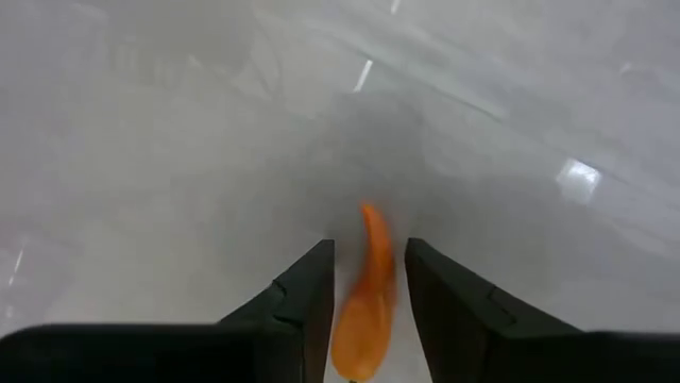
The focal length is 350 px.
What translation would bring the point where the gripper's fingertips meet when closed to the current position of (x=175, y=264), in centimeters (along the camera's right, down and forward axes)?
(-6.7, 0.5, 0.7)

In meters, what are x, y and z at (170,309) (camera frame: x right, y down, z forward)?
(-0.060, 0.040, 0.119)

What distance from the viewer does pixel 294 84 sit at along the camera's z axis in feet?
0.335

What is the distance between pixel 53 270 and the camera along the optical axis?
120 millimetres

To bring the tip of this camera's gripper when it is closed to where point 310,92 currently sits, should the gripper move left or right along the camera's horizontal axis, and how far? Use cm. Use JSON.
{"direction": "left", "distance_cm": 2.0}

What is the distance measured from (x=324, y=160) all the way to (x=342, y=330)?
55 mm

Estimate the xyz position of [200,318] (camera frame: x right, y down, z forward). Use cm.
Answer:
(-4.9, 4.3, 11.9)

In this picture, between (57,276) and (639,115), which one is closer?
(639,115)

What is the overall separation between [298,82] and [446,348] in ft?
0.265

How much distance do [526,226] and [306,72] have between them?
81 millimetres

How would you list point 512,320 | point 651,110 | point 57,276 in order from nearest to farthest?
point 512,320
point 651,110
point 57,276

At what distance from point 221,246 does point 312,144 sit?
1.79 inches

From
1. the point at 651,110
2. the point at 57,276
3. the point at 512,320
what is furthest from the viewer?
the point at 57,276

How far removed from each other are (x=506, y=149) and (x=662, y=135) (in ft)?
0.142

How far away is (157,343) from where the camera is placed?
35mm

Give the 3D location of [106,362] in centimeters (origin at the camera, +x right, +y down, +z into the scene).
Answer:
(-2.5, 1.7, 3.5)

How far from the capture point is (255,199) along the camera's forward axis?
0.110 meters

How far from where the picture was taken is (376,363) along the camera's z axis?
0.365ft

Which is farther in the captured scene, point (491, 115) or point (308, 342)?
point (491, 115)

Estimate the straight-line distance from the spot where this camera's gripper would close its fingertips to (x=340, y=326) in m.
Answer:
0.027

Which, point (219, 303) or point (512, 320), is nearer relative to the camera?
point (512, 320)

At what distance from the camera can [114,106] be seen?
0.353 ft

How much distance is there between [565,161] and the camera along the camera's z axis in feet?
0.330

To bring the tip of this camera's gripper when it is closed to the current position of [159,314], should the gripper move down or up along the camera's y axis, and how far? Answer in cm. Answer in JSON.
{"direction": "down", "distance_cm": 2.4}

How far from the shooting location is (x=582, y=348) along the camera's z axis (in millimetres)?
40

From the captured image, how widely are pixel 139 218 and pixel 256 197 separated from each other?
0.041 meters

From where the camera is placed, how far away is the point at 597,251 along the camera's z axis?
0.105m
